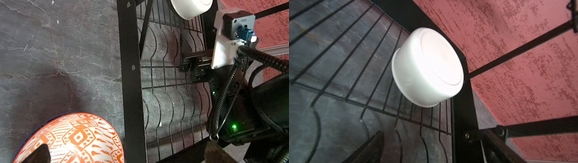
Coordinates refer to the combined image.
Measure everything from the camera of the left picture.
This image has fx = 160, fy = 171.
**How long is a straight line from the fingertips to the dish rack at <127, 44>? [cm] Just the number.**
18.1

